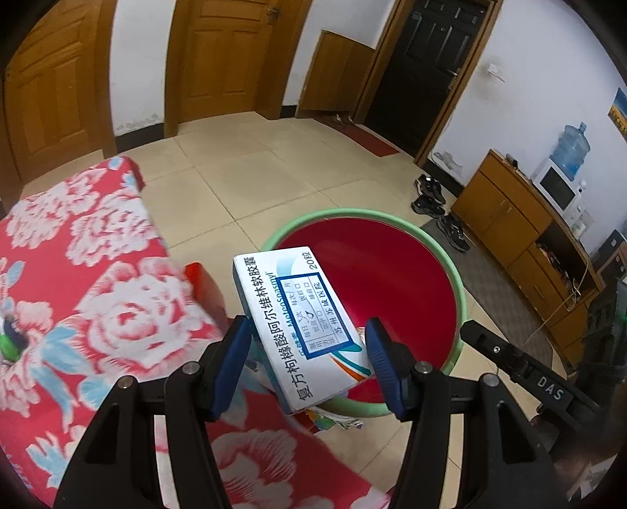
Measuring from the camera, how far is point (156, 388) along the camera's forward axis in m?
0.063

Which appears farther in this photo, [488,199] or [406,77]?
[406,77]

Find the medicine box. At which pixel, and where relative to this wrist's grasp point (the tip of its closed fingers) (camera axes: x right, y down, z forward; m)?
[301, 329], offset (-0.004, 0.000, -0.016)

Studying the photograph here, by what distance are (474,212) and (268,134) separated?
5.071 ft

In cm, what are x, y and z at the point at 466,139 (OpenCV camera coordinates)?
(131.3, -100.7, 153.3)

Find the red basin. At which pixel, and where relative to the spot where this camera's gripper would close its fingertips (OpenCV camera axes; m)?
(392, 274), offset (0.125, -0.011, 0.222)

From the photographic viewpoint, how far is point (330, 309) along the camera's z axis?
125mm

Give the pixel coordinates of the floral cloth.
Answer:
(98,297)

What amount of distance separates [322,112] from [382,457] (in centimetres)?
254.0

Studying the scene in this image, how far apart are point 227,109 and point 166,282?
2046 mm

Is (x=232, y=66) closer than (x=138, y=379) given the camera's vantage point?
No

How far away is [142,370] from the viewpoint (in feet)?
0.381

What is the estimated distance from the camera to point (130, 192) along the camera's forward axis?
20.7cm

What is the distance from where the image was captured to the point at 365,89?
1.970 meters

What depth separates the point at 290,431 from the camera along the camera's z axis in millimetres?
119

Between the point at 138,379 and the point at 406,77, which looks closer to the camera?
the point at 138,379

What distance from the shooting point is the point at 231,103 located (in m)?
1.625

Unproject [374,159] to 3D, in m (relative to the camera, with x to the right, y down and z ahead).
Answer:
(0.504, -0.787, 1.747)

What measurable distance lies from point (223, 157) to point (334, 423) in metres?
1.377

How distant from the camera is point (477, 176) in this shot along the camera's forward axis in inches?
47.00
